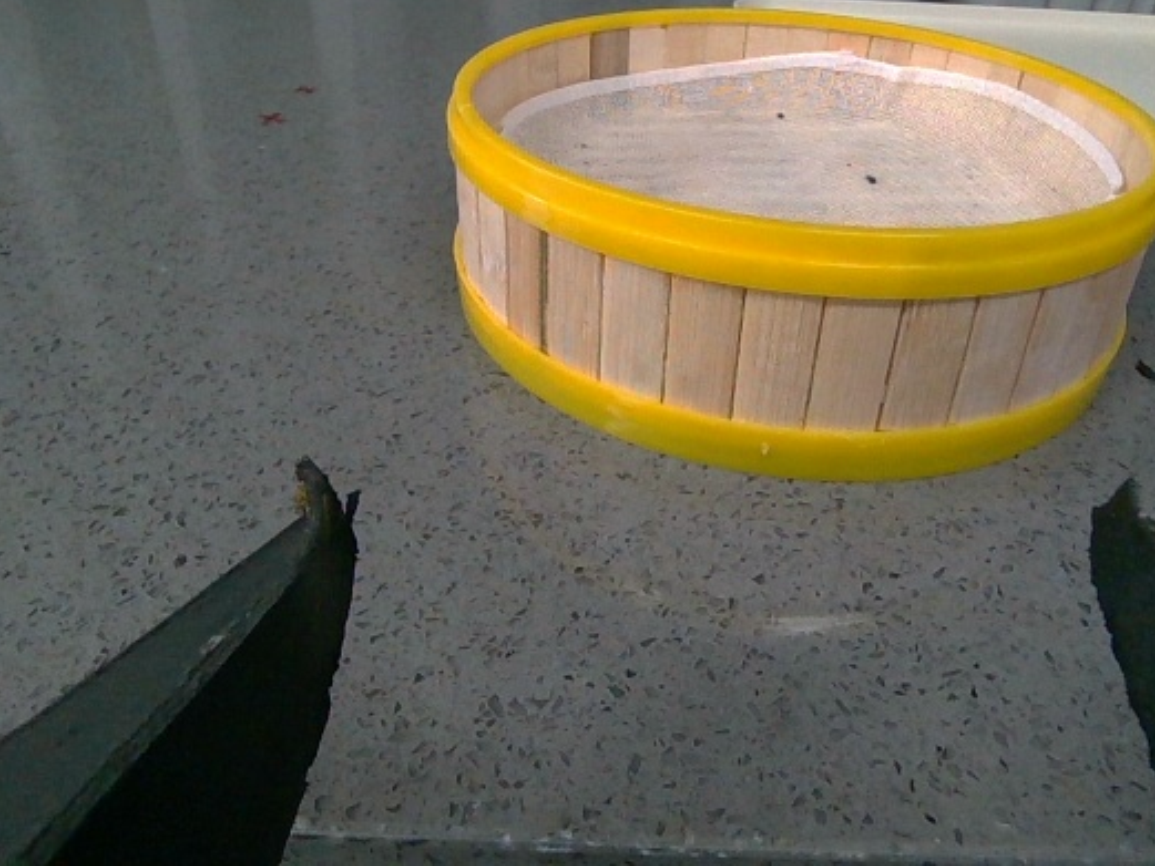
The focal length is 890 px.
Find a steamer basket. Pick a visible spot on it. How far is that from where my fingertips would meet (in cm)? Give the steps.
Where the fingertips would meet: pixel (713, 533), depth: about 10.2 cm
Steamer basket: pixel (748, 344), depth: about 20.6 cm
Forward = object depth - fingertip depth = 20.6 - 10.2 = 10.4 cm
Right of the fingertips: about 1.7 cm
Down from the fingertips: about -2.2 cm
Distance = sqrt(forward^2 + right^2 + down^2) = sqrt(10.4^2 + 1.7^2 + (-2.2)^2) = 10.8 cm
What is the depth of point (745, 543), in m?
0.205
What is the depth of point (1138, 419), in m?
0.252
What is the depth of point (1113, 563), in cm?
9.5
